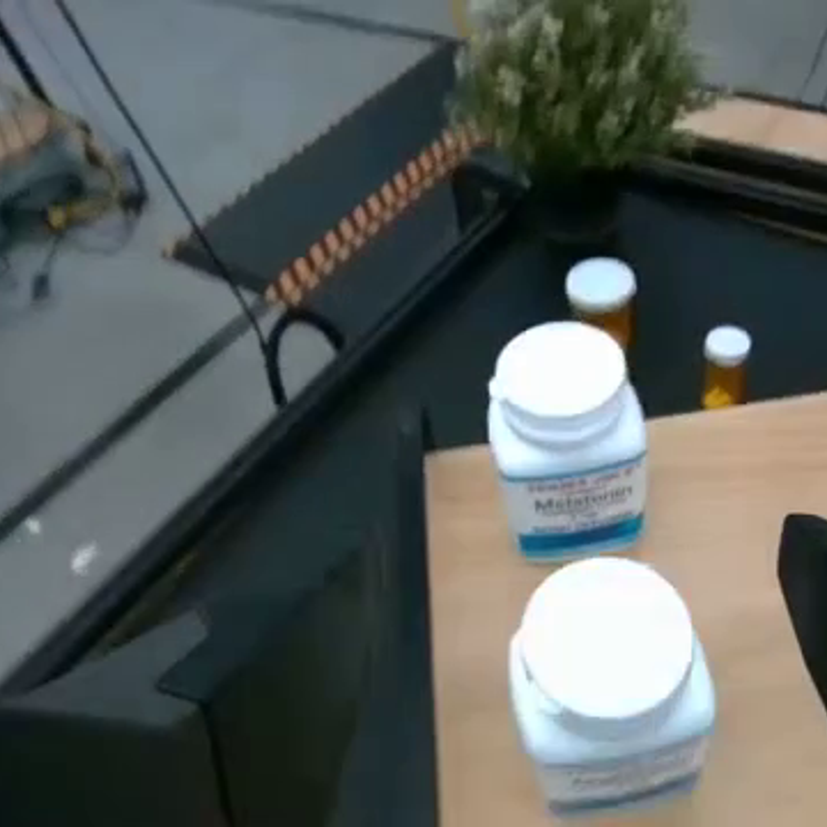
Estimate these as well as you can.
<question>how far is the blue-edged label located at (577, 513) away from the gripper tips
(in meters) Round it. Leave out the unit.</question>
<answer>0.14</answer>
<question>Could you estimate how far the white bottle located at (566, 421) is from the fingertips of the gripper, in meters? Round it. Leave out the unit.</question>
<answer>0.11</answer>
